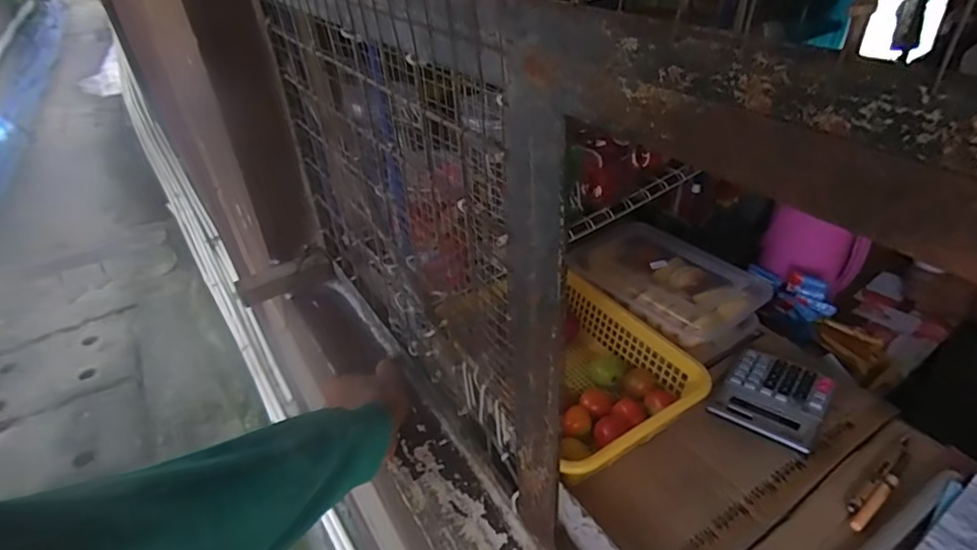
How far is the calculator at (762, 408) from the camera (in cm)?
65.0
